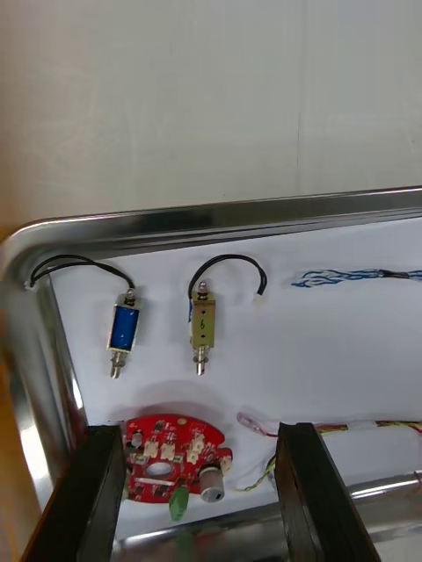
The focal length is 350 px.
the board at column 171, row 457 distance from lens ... 0.221 metres
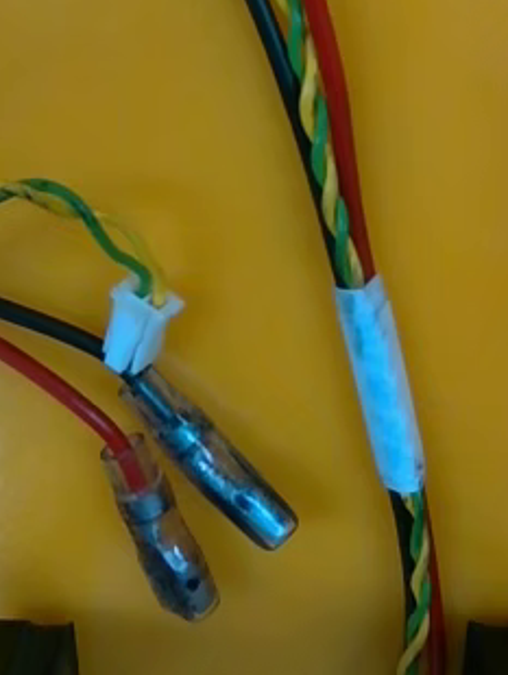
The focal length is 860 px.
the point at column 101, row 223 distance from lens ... 0.078 metres
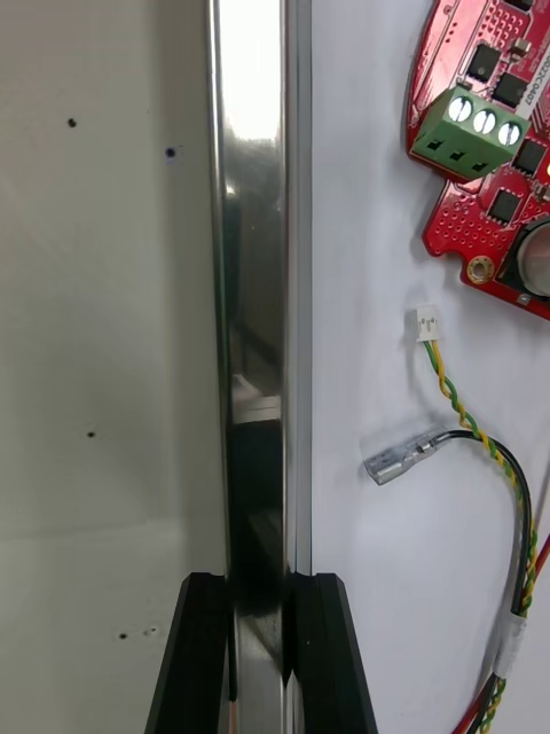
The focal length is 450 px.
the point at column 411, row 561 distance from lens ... 0.142 metres
